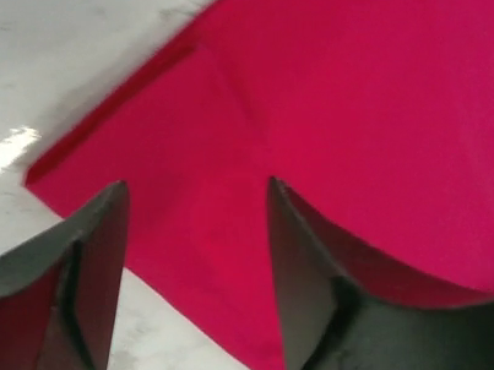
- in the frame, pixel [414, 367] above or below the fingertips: Below.
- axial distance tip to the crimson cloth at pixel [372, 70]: 13.8cm.
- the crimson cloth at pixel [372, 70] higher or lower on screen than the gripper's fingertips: Higher.
